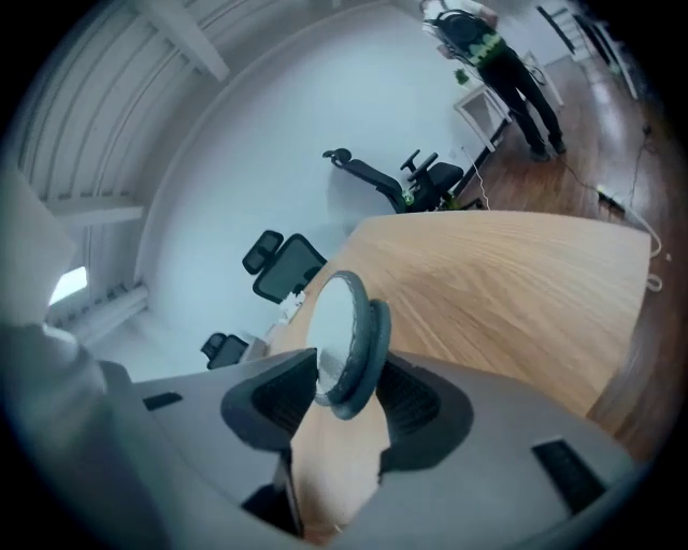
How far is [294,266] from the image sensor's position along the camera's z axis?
3.662 feet

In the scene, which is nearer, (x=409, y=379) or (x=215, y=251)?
(x=409, y=379)

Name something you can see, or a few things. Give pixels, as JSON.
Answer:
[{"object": "slipper", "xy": [344, 333]}]

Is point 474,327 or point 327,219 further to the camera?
point 327,219

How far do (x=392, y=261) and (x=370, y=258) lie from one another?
0.100 metres

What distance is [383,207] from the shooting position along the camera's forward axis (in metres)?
1.493

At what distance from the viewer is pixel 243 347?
1.501 metres

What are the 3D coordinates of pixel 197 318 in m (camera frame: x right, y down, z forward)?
(-1.822, 0.586, 1.571)

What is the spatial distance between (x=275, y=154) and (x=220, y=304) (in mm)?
1679

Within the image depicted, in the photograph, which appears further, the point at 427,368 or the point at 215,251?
the point at 215,251

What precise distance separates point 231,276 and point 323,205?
119.2 centimetres

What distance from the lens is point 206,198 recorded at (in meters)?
1.242

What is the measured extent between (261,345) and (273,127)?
177.2 cm

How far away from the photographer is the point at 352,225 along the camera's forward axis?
59.45 inches

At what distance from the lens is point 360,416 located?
4.99 inches

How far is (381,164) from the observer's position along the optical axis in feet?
4.514

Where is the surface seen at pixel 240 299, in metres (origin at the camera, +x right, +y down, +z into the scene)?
(-1.132, 0.303, 1.587)

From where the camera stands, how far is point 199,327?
5.256 feet
